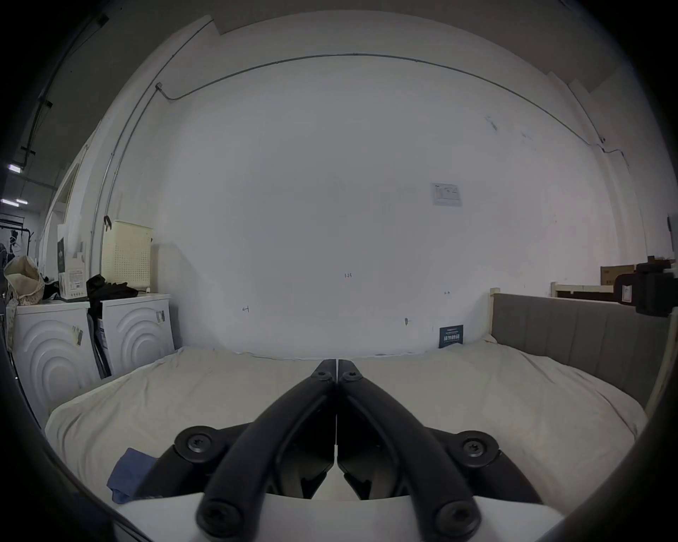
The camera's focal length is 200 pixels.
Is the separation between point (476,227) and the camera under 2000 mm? yes
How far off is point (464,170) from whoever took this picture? 114.0 cm
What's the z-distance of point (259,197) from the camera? 116.7 cm
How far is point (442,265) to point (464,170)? 74.1 cm
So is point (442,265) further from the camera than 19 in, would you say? yes
